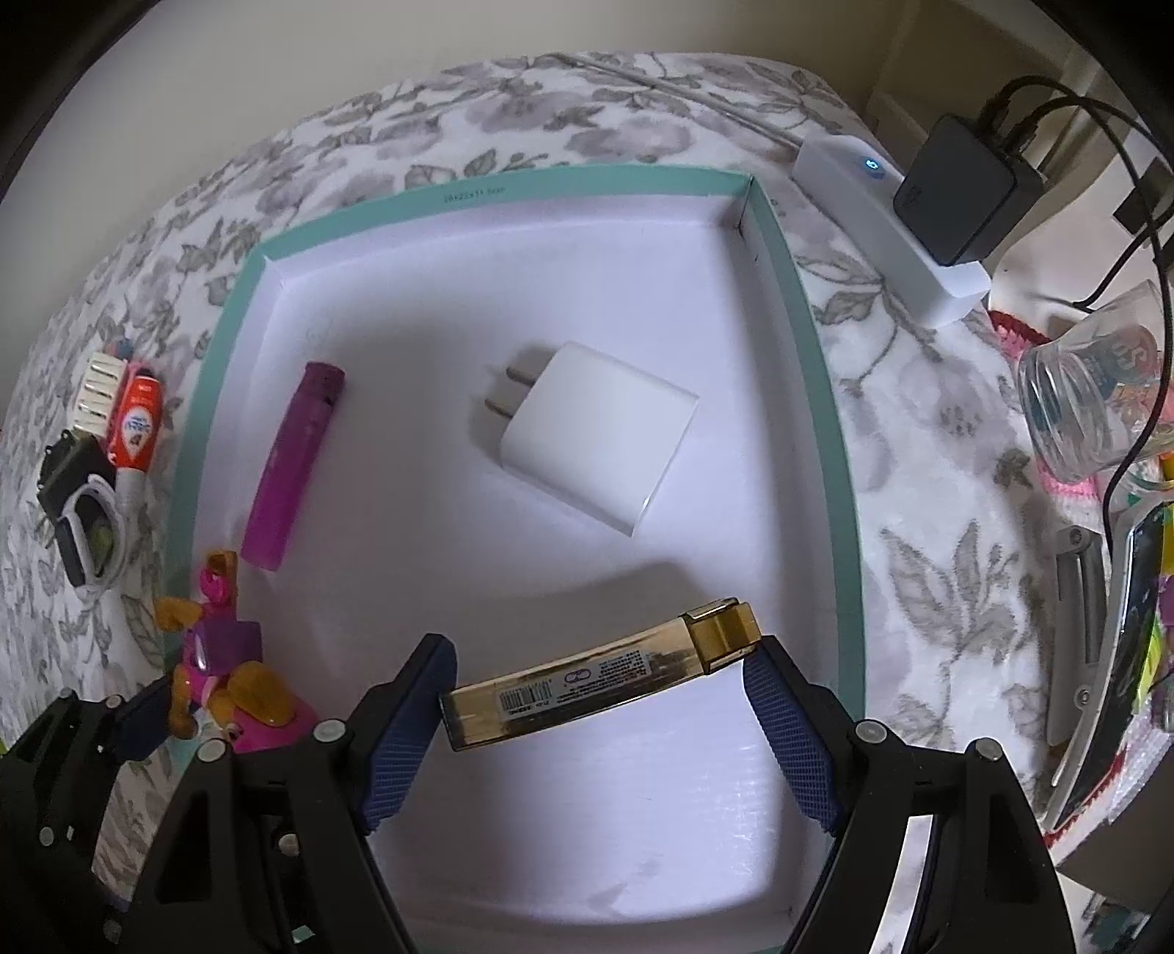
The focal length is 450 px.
how far the white plug at [596, 432] from the barcode label at [572, 684]
[A] 11.4 cm
[B] 20.9 cm
[C] 3.4 cm
[D] 6.3 cm
[D]
Can you tell how far the white plug at [596, 432] is from the camera?
[A] 11.5 cm
[B] 7.8 cm
[A]
Tell me the width of the white plug at [596, 432] in the real world.
[A] 20.0 cm
[B] 7.1 cm
[C] 4.2 cm
[D] 11.9 cm
[C]
